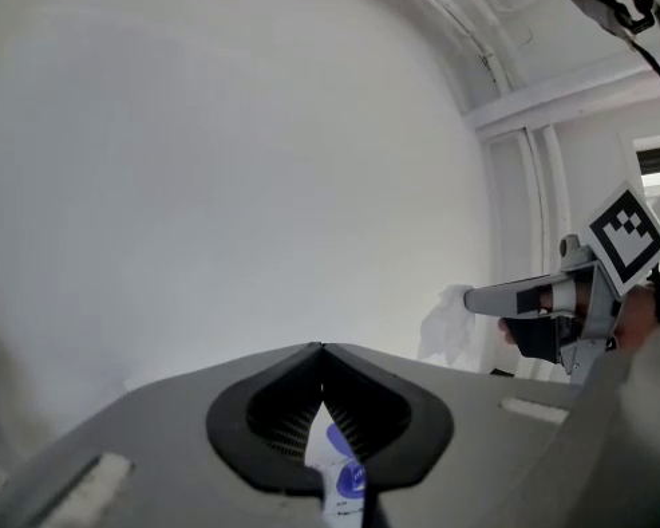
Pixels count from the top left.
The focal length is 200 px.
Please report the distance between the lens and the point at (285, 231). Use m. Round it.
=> 0.51 meters
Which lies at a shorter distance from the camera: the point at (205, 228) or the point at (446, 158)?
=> The point at (205, 228)
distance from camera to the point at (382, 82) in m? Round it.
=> 0.68 meters
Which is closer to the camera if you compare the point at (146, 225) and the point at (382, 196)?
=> The point at (146, 225)
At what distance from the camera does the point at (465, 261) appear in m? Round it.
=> 1.01 meters
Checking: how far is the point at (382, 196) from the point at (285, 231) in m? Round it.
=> 0.37 meters
